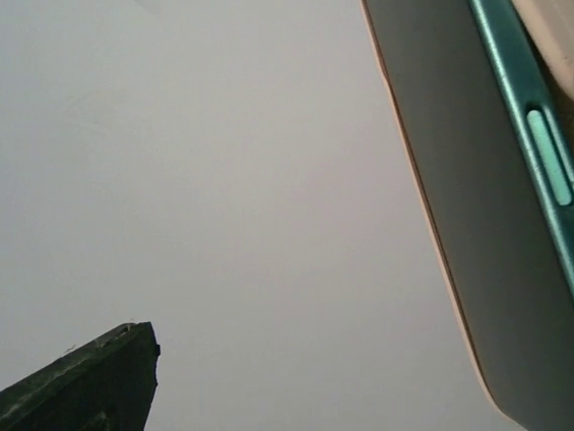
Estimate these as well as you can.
Q1. Are the jaws located right of the phone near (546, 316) in this frame? Return a boolean.
A1. False

Q2. In which direction, left or right, would the button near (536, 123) need to slide to be horizontally centred in this wrist-camera image?
A2. Left

Q3. In which vertical direction within the image would the gripper move away from the button?
A3. Down

Q4. Compared with the button, is the phone down or up in the picture?
A4. Down

